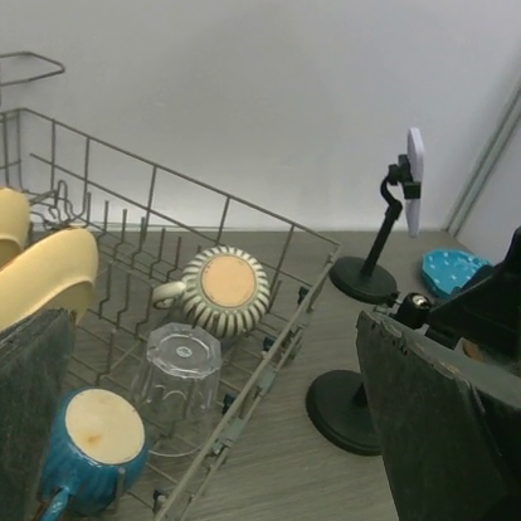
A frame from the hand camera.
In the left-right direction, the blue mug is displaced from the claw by 83 mm left.
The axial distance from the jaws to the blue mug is 40 mm.
